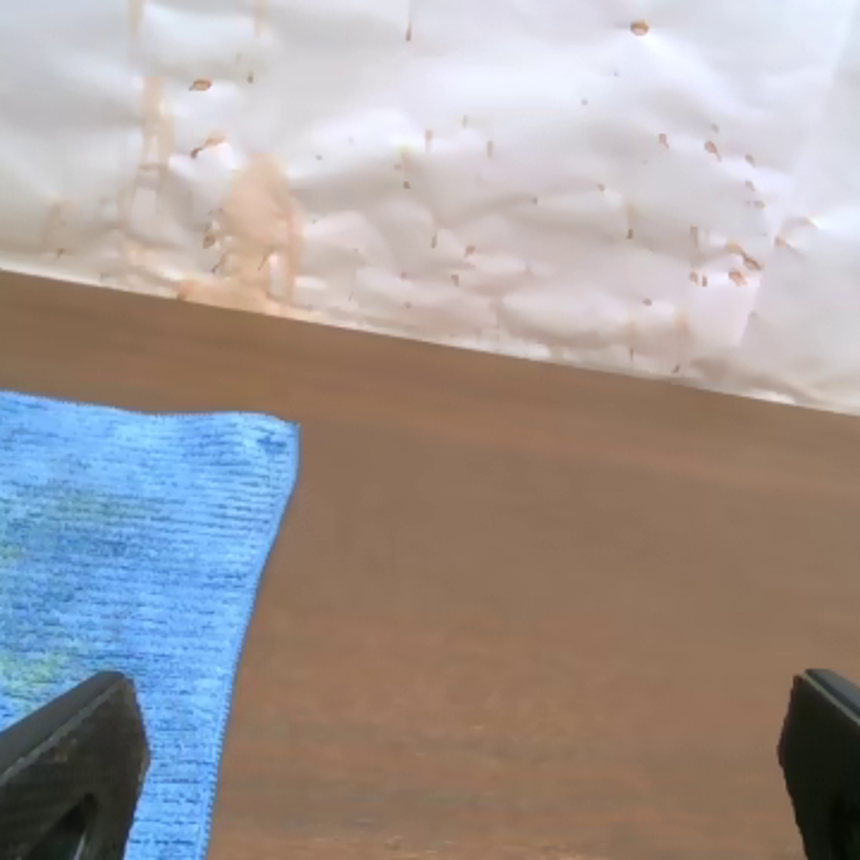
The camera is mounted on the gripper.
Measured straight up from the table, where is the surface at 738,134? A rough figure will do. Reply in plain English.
It's 8 inches up.
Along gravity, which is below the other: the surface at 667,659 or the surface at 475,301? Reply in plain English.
The surface at 667,659 is lower.
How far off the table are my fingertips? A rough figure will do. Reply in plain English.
The drop is 7 inches.
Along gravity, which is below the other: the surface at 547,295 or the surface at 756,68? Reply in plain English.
It's the surface at 547,295.
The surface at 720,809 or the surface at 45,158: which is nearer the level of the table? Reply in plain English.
It's the surface at 720,809.
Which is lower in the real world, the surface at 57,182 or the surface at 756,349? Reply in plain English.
The surface at 756,349 is lower.
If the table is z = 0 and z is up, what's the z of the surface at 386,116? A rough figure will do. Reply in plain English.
It's 6 inches up.
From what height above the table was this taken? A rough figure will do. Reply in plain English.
The camera is at 10 inches.
